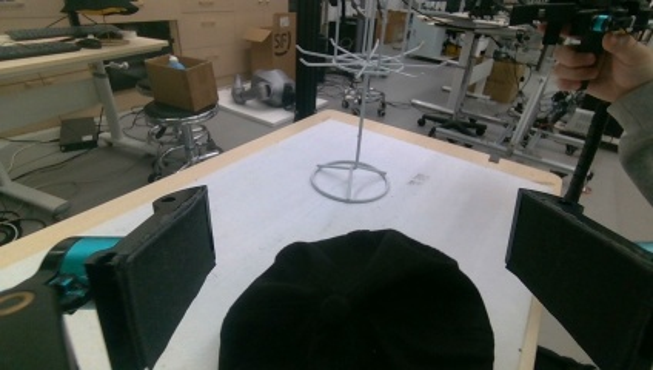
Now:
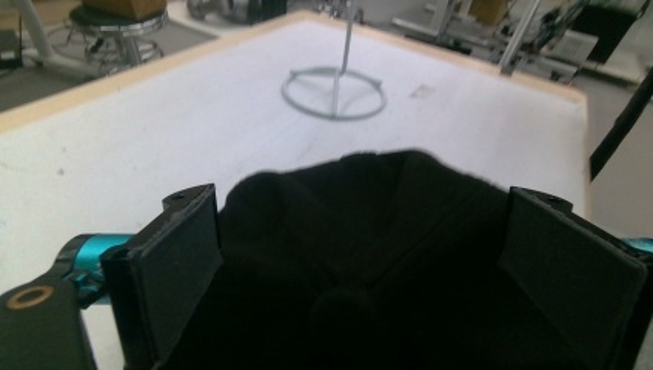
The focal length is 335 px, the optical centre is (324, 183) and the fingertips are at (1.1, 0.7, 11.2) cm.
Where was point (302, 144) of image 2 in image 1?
[324, 221]
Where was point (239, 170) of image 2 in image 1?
[280, 240]
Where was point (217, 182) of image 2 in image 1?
[265, 248]
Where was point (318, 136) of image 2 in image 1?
[336, 215]
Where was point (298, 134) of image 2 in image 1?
[321, 214]
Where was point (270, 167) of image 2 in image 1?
[301, 239]
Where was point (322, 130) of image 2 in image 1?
[339, 210]
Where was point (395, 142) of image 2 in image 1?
[392, 220]
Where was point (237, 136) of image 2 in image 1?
[278, 215]
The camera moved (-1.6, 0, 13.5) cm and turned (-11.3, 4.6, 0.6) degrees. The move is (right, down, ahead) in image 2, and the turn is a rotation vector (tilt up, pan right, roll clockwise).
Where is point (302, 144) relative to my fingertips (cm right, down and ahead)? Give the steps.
Same point in image 1: (324, 221)
Lens distortion: small
Corrected for the turn = (324, 221) rotated by (11.3, -4.6, -0.6) degrees = (297, 155)
Disparity in y = 155 − 144 = 11 px
Pixels from centre = 155 − 183 = -28 px
Depth = (focal length × move down − pixels from centre × move ahead) ÷ disparity = (335 × 0 − (-28) × 13.5) ÷ 11 = (0 − (-378)) ÷ 11 = 378 ÷ 11 = 34.4 cm
Right of the camera = (x − centre x) × depth ÷ focal length = (302 − 324) × 34.4 ÷ 335 = -2.3 cm
Down from the camera = (y − centre y) × depth ÷ focal length = (144 − 183) × 34.4 ÷ 335 = -4.0 cm
Offset = (right, down, depth) − fingertips = (-2.3, -4.0, 34.4) − (1.1, 0.7, 11.2) = (-3.4, -4.7, 23.2) cm
Between the fingers? no
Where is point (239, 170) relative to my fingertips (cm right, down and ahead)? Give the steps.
Same point in image 1: (280, 240)
Lens distortion: small, but the parallax is too slight for a reliable depth
Depth ≈ 30.7 cm
Right of the camera = (x − centre x) × depth ÷ focal length = (239 − 324) × 30.7 ÷ 335 = -7.8 cm
Down from the camera = (y − centre y) × depth ÷ focal length = (170 − 183) × 30.7 ÷ 335 = -1.2 cm
Offset = (right, down, depth) − fingertips = (-7.8, -1.2, 30.7) − (1.1, 0.7, 11.2) = (-8.9, -1.9, 19.5) cm
Between the fingers? no
